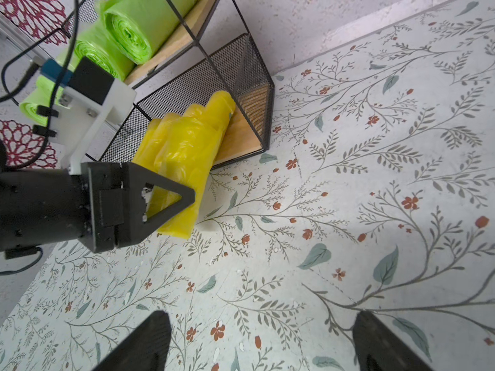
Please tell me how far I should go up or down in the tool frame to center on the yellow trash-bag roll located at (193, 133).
Up by 2.3 centimetres
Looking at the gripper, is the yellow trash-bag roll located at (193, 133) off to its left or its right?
Left
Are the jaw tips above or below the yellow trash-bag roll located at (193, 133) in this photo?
Below
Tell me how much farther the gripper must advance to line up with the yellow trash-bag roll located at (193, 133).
25.1 centimetres
